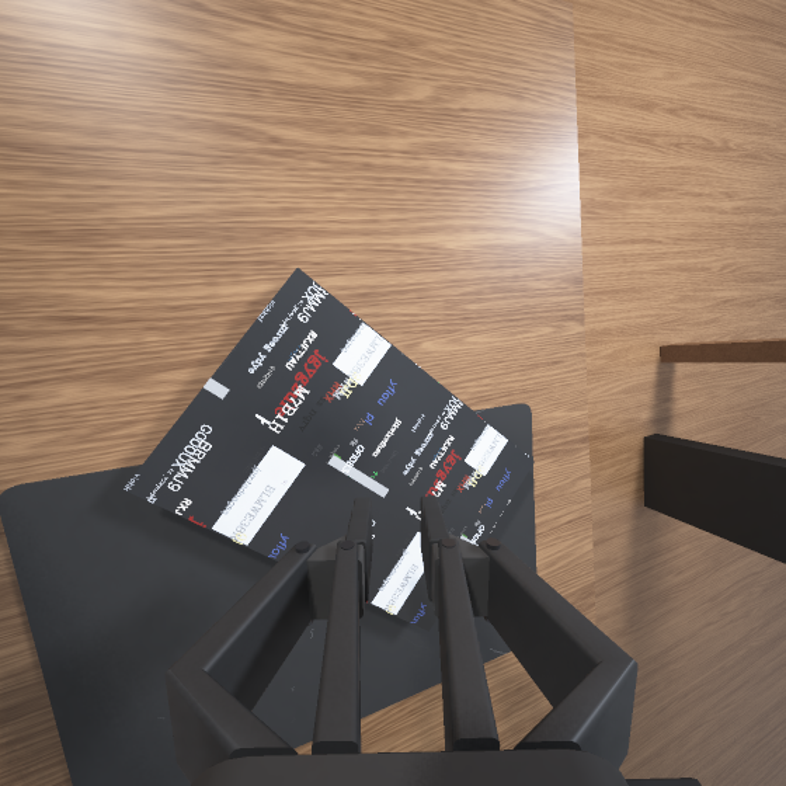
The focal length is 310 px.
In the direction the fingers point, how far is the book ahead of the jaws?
1.8 in

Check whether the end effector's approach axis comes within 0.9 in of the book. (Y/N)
N

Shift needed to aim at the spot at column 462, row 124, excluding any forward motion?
right by 1.8 in; up by 9.0 in

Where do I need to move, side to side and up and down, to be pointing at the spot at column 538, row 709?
right by 5.2 in; down by 9.9 in

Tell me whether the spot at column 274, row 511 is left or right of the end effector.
left

